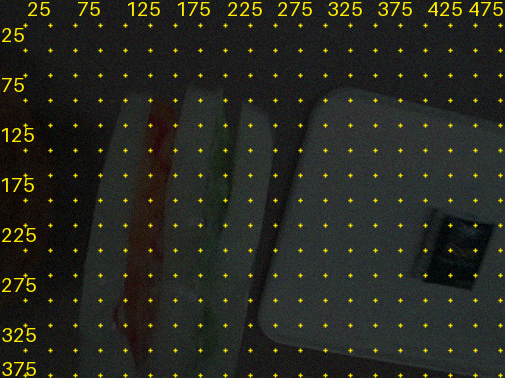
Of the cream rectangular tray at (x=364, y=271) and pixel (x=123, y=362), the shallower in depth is pixel (x=123, y=362).
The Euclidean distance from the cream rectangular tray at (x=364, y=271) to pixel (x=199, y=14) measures 12 inches.
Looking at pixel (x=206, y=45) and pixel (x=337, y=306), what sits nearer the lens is pixel (x=206, y=45).
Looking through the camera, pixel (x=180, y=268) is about 5 inches away.
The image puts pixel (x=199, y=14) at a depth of 17 inches.
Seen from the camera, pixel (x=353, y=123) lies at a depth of 18 inches.
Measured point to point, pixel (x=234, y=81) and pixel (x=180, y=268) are 13 inches apart.
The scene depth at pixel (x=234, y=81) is 17 inches.
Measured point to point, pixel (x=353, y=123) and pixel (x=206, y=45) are 6 inches apart.
